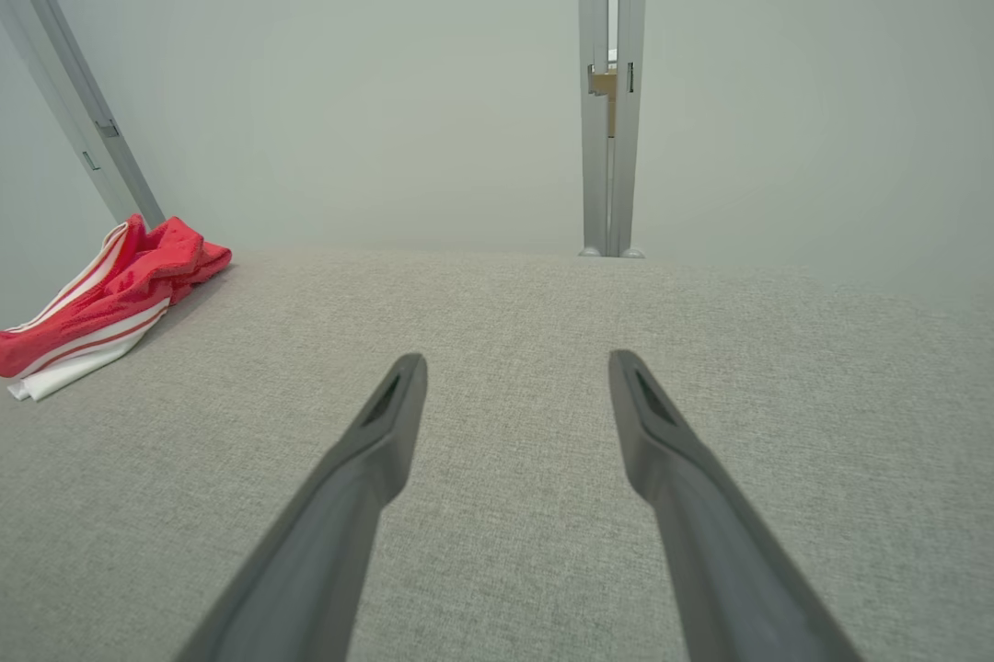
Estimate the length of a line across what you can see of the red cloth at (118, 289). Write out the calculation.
True span: about 19.1 cm
Endpoints: (11, 376), (192, 230)
Span in pixels = sqrt((192 - 11)^2 + (376 - 230)^2) = 233 px
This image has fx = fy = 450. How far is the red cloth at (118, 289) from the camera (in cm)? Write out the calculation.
Distance from the camera = focal length * true span / span in pixels = 450 * 19.1 / 233 = 36.9 cm
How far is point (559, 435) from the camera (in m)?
0.245
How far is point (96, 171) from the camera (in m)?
0.861
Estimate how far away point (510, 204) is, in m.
0.740
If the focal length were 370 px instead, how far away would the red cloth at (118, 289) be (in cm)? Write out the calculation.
Distance from the camera = focal length * true span / span in pixels = 370 * 19.1 / 233 = 30.3 cm
